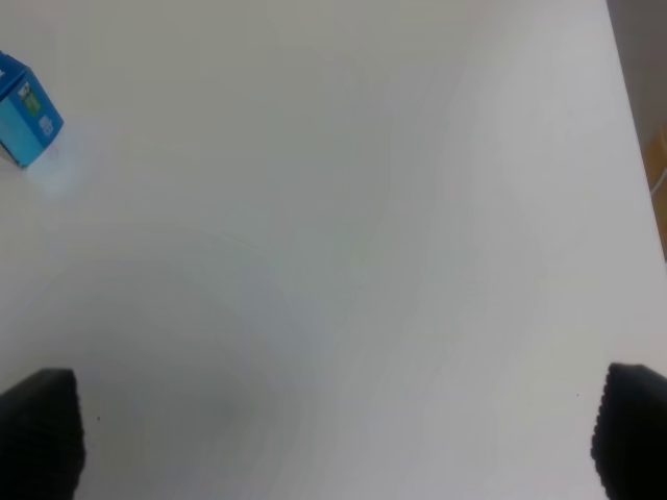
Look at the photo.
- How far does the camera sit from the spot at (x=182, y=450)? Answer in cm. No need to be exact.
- about 33 centimetres
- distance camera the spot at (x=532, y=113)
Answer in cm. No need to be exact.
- about 43 centimetres
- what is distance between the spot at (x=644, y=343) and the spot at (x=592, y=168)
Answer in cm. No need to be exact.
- about 12 centimetres
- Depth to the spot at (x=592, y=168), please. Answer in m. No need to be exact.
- about 0.41 metres
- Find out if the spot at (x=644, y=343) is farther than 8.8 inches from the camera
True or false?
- true
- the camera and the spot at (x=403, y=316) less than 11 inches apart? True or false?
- false
